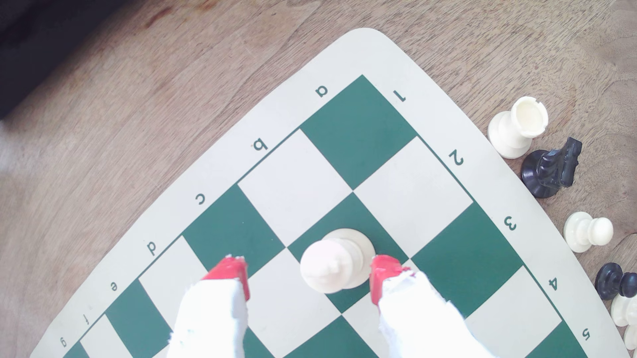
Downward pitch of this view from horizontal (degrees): 77 deg
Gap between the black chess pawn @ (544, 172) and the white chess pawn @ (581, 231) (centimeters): 1.4 cm
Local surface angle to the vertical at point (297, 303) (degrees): 90 deg
